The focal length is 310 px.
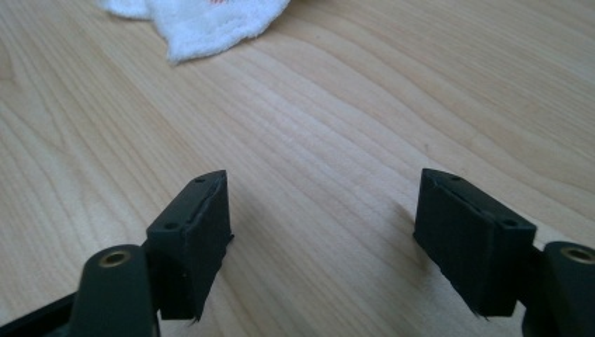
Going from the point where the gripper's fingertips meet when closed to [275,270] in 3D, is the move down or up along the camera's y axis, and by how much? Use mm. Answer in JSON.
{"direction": "down", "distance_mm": 27}

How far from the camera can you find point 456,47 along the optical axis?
149 mm

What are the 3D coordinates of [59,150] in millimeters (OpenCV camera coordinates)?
(-95, -7, 121)

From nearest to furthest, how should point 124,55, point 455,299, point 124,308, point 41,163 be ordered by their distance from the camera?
point 124,308, point 455,299, point 41,163, point 124,55

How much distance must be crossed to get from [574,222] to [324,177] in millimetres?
90

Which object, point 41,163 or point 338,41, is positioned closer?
point 41,163

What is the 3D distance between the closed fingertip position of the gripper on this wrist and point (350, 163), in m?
0.02

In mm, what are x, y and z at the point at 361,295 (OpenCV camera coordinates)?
(20, 41, 97)

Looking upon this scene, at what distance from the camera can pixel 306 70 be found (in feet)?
0.46

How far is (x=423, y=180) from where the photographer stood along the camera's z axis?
8.5 cm

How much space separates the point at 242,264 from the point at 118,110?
8.7cm

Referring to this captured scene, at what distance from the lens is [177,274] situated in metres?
0.06

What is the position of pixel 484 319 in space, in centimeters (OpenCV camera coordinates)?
(5.4, 4.3, 8.7)

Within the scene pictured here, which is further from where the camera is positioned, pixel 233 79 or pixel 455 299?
pixel 233 79

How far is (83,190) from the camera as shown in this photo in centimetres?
11.3

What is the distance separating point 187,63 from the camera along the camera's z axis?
14.4cm

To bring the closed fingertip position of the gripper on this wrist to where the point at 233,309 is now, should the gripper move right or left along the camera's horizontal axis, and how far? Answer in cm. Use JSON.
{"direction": "left", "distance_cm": 2.9}

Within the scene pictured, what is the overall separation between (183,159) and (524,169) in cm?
13.3

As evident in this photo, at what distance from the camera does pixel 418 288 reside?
0.10m

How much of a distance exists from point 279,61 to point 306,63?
0.50 inches

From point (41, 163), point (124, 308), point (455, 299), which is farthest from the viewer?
point (41, 163)

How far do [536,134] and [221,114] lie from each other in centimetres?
13.2

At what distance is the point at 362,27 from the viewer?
0.510 feet

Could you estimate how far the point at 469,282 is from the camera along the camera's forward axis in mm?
68

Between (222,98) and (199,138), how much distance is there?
2.2cm

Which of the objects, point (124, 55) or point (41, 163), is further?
point (124, 55)

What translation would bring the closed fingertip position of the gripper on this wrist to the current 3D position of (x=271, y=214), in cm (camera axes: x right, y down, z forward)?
(-1.8, 1.0, -0.3)
